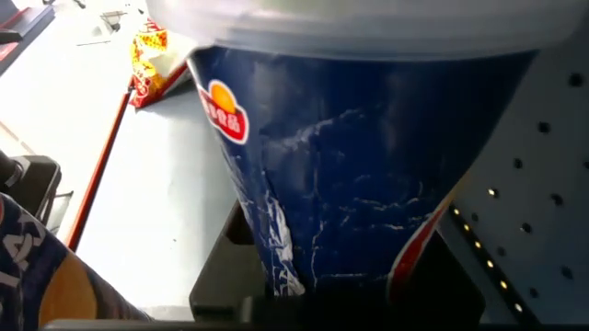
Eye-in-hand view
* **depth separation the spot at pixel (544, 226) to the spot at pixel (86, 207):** 16.3 centimeters
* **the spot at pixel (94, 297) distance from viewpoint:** 16.2 centimeters
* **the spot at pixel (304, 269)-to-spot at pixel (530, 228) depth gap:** 9.2 centimeters
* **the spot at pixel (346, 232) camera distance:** 6.0 centimeters
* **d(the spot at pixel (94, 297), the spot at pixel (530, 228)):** 23.8 centimeters
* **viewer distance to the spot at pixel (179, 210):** 30.6 centimeters
